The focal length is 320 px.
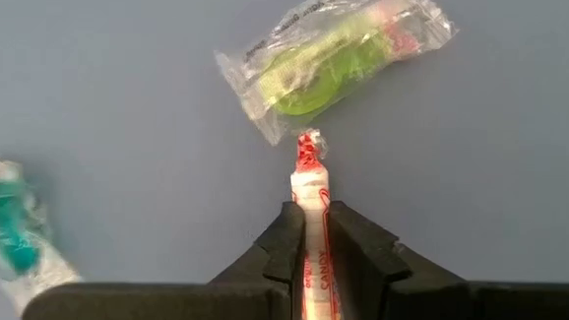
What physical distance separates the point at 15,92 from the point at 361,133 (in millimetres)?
134

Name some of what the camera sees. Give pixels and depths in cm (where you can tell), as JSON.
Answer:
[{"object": "slim pink-white candy stick", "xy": [310, 199], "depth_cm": 10.0}, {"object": "green clear-wrapped candy", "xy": [327, 59]}]

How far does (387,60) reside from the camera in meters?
0.103

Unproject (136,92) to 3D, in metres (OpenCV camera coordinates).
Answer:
(-0.055, -0.025, 0.119)

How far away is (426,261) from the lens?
0.066 meters

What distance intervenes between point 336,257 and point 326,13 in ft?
0.253

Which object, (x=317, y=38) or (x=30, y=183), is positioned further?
(x=30, y=183)

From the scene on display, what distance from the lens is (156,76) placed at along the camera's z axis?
0.119m

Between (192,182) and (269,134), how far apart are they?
34mm

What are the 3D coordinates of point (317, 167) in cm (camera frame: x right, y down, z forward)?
(1.0, 0.3, 10.1)

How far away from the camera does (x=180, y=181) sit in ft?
0.379

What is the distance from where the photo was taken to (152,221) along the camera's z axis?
0.379ft

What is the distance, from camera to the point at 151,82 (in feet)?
0.391

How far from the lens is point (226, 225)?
0.113 metres

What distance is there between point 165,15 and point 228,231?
0.276 feet

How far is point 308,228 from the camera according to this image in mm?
98
